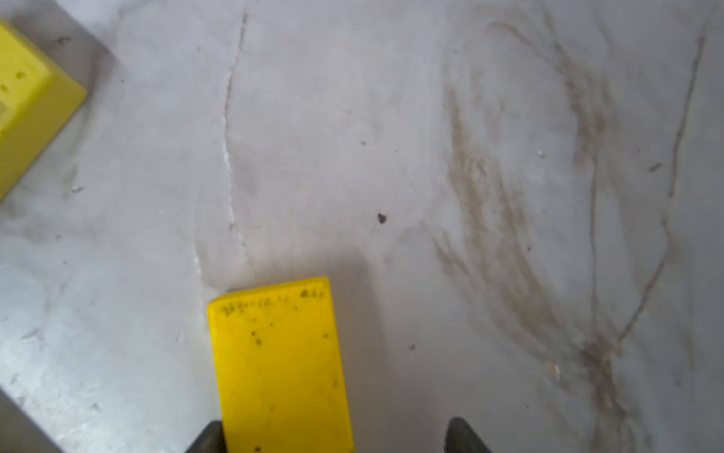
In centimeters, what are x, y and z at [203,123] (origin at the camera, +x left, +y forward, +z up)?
(4.4, 9.7, 2.6)

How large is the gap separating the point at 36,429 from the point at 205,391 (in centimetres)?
4.4

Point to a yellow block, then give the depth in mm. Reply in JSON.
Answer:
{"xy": [285, 389], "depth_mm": 82}

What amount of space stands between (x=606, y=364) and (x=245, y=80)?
0.422ft

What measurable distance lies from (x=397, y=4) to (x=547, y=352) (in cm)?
10.3

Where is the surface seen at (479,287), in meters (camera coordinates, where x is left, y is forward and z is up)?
(-0.033, 0.105, -0.016)

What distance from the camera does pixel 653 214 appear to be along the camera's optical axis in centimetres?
11.4

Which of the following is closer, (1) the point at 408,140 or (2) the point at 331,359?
(2) the point at 331,359

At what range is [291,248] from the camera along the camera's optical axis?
0.324ft

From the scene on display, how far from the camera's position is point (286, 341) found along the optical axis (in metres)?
0.08

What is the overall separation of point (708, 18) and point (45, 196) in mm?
199

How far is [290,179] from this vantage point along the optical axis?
3.92 inches

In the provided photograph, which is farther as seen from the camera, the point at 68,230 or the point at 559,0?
the point at 559,0

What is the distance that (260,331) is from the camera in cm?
8.2

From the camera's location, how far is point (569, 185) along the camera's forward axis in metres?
0.11

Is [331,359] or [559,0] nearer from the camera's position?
[331,359]

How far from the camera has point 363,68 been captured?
4.09 inches

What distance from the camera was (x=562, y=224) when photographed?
0.11m
